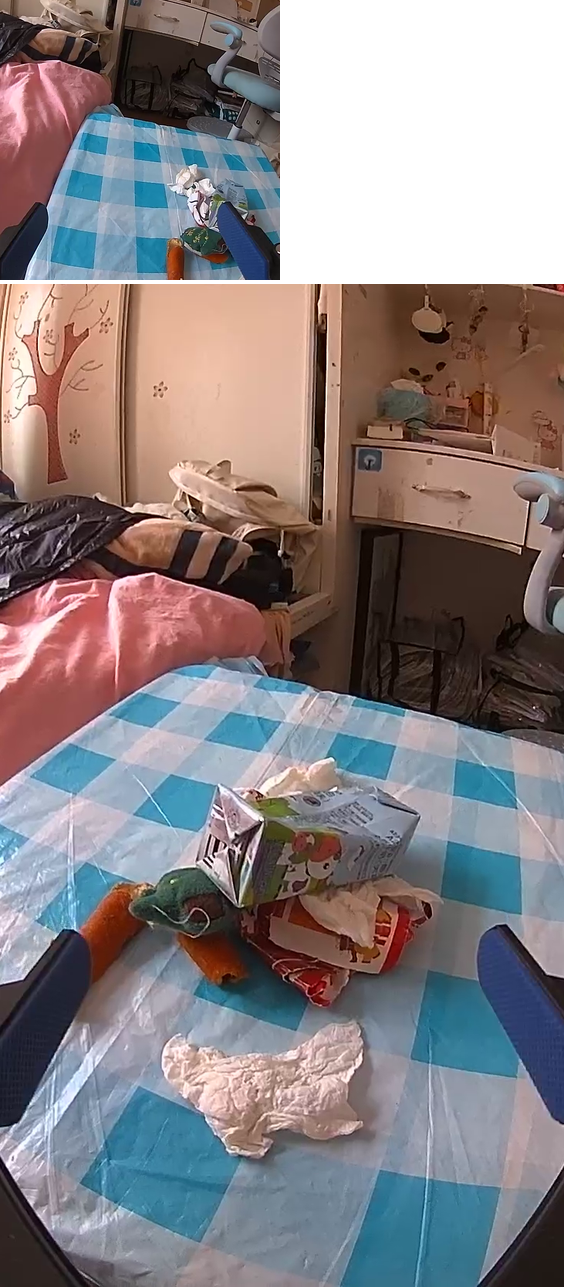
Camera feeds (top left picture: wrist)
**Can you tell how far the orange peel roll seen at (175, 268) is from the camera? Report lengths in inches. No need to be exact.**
9 inches

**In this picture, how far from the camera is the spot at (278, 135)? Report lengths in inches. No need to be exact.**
35 inches

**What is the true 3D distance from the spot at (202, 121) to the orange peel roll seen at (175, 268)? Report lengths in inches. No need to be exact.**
40 inches

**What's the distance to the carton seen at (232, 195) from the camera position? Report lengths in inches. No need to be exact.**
13 inches

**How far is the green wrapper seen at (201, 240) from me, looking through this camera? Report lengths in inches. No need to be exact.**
10 inches

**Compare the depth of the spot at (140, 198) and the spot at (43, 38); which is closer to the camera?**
The spot at (140, 198)

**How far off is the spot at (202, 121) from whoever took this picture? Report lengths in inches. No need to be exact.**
46 inches

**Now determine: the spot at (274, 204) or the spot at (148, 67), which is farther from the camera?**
The spot at (148, 67)

